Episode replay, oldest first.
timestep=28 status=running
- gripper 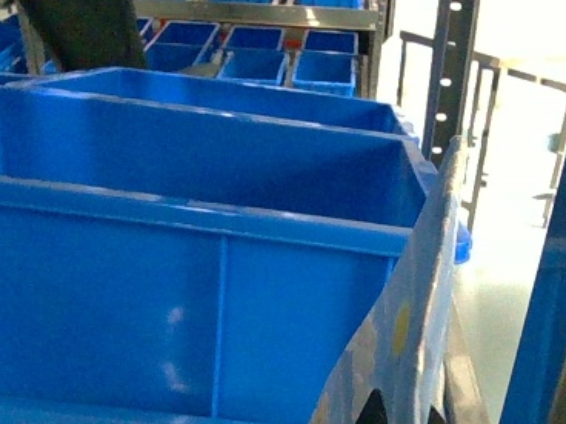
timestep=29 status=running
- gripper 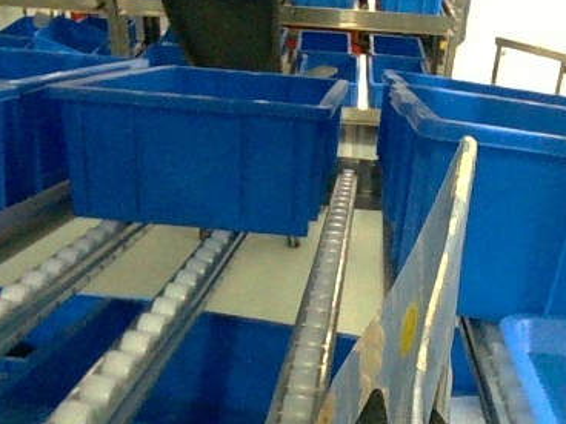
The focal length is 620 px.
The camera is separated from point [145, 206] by 79 cm.
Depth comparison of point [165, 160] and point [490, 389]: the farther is point [165, 160].
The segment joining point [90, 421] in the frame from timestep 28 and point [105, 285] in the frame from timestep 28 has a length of 10 cm.
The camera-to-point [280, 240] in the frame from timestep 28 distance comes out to 36 cm.
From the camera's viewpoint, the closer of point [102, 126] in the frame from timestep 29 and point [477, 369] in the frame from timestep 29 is point [477, 369] in the frame from timestep 29.
